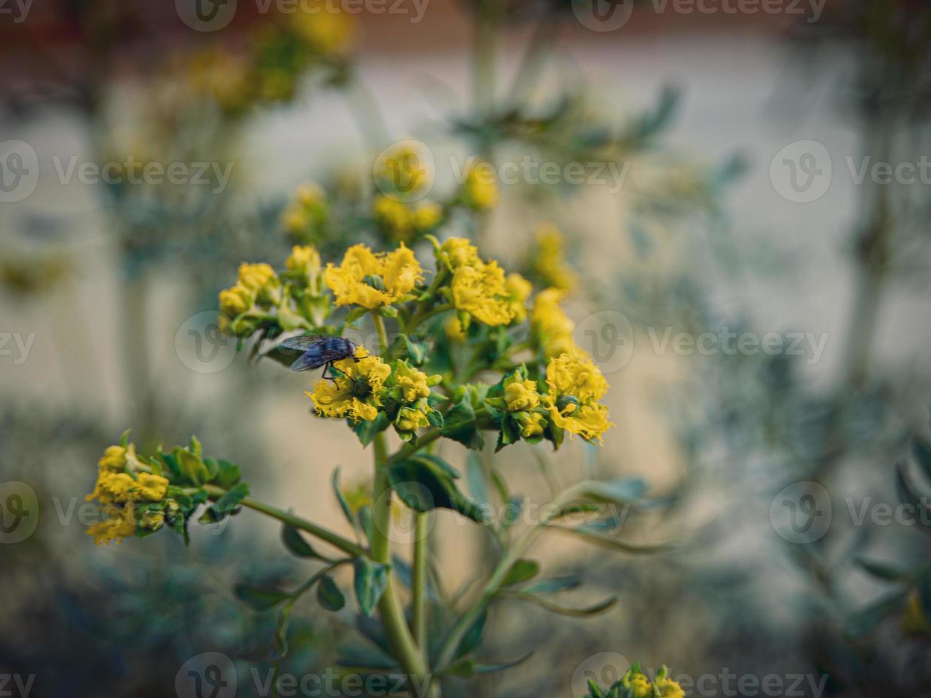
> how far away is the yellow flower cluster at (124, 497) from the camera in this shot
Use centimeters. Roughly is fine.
16 centimeters
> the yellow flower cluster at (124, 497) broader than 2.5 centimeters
no
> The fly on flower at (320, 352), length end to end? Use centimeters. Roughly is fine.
1 centimeter
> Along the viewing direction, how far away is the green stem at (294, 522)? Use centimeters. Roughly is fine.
16 centimeters
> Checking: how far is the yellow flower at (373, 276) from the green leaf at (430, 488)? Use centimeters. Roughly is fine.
3 centimeters
